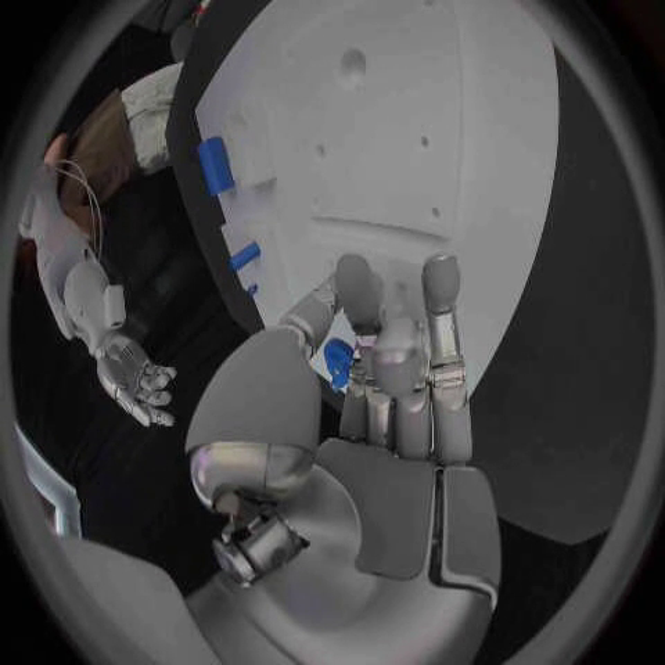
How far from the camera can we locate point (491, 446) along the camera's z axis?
0.16 m

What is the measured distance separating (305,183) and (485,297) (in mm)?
147

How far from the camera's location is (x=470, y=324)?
11.4 centimetres

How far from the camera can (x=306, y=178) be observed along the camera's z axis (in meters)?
0.13

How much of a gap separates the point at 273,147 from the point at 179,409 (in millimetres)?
1055

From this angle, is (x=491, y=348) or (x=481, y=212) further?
(x=491, y=348)

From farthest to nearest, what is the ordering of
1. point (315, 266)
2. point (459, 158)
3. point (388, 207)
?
point (315, 266)
point (388, 207)
point (459, 158)

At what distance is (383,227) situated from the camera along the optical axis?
118 mm

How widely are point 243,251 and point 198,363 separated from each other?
3.332 feet

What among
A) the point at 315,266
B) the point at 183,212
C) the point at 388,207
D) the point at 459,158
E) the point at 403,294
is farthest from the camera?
the point at 183,212

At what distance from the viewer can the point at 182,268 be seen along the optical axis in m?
0.86

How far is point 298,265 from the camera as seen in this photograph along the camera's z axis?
0.650 feet

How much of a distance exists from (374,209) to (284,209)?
0.328 feet

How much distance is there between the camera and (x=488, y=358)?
11.5cm

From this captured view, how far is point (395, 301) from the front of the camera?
0.444ft

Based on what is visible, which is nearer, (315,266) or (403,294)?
(403,294)

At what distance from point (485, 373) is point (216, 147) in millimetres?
339

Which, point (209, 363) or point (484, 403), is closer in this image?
point (484, 403)

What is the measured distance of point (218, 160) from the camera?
0.16m

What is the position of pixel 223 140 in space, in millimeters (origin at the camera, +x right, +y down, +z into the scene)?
(-140, -190, 162)

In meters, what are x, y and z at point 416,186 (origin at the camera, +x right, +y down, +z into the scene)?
(0.043, -0.064, 0.086)

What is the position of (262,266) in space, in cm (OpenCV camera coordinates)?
(-9.8, -7.0, 23.2)

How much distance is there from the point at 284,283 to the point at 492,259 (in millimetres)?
215
